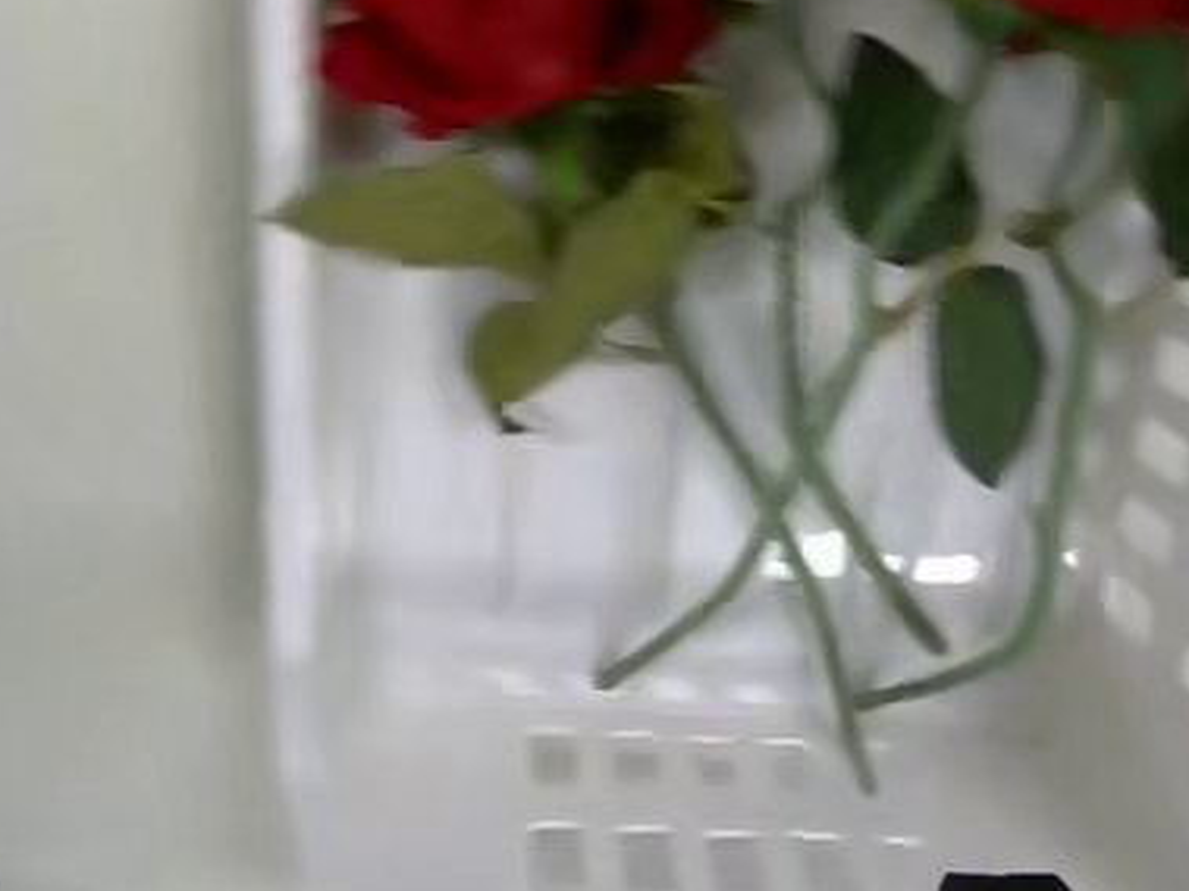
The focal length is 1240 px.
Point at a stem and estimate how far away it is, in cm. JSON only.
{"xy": [669, 334], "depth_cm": 36.8}
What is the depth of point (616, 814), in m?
0.374
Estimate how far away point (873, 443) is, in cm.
38.0
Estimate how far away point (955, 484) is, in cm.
38.3
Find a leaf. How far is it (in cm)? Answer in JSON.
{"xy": [986, 352], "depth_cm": 35.8}
